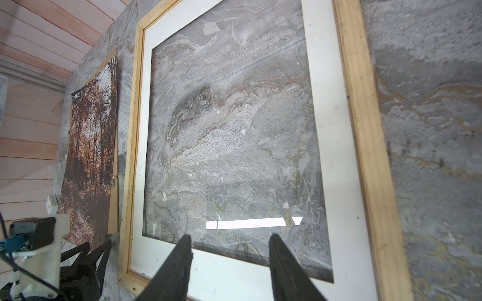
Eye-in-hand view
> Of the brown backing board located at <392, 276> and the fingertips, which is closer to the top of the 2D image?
the fingertips
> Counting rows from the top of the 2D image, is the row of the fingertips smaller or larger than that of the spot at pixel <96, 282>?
smaller
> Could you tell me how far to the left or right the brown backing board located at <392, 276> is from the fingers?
right by 10.6 centimeters
